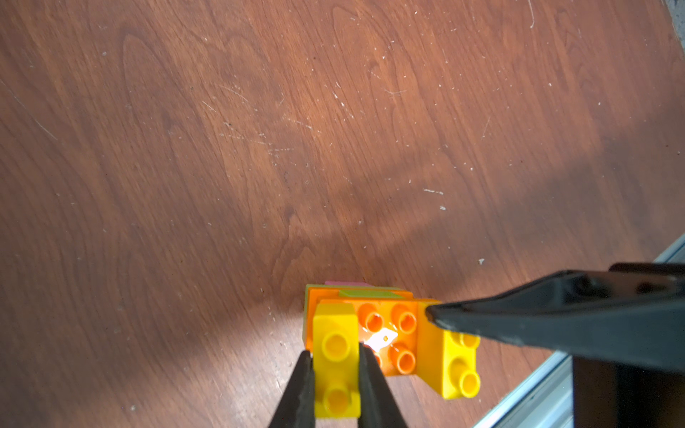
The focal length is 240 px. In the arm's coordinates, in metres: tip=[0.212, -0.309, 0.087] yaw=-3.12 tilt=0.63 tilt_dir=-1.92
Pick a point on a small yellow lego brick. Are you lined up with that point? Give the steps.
Small yellow lego brick: at (334, 321)
Spot straight below the gripper: (337, 356)
Error right in the picture ≈ -0.006 m
Error up in the picture ≈ 0.017 m
Picture right, in the arm's axes = (cos(yaw), sin(yaw)) = (cos(-3.12), sin(-3.12)) = (-1.000, -0.022)
Picture up, in the arm's axes = (-sin(yaw), cos(yaw)) = (0.022, -1.000)
Move = error right * picture right + error up * picture up = -0.006 * (-1.000, -0.022) + 0.017 * (0.022, -1.000) = (0.006, -0.017) m
Target = tip + move = (0.212, -0.309) + (0.006, -0.017) = (0.218, -0.326) m
Length of the move = sqrt(0.006^2 + (-0.017)^2) = 0.018 m
Lined up (within 0.02 m)? 0.018 < 0.02, so yes
